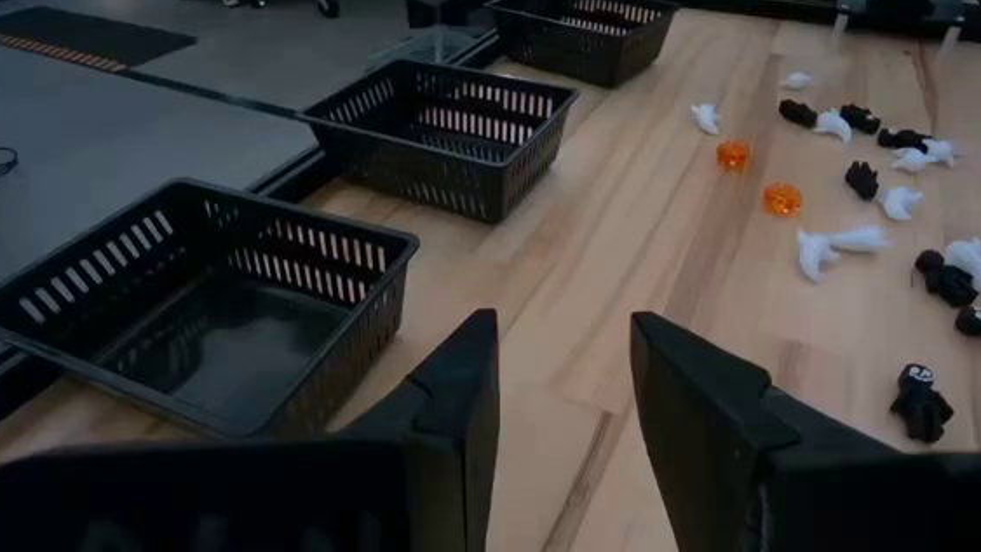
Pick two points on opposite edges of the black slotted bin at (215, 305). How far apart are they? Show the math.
Real span ≈ 15.6 cm
Edges: (34, 264), (378, 352)
Apparent span = √((378 − 34)² + (352 − 264)²) = 355 px
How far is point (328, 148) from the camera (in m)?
0.370
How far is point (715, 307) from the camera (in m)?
0.295
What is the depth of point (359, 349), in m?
0.244
